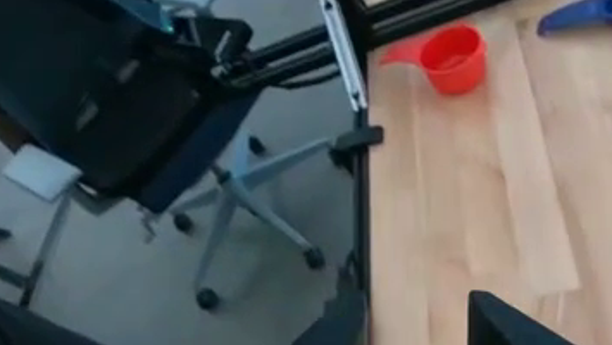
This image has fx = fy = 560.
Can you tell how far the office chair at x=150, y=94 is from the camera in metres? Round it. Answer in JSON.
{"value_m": 1.5}
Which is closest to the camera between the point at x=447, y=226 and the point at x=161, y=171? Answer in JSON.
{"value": "point at x=447, y=226"}
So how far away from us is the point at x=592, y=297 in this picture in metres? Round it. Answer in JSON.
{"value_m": 0.4}
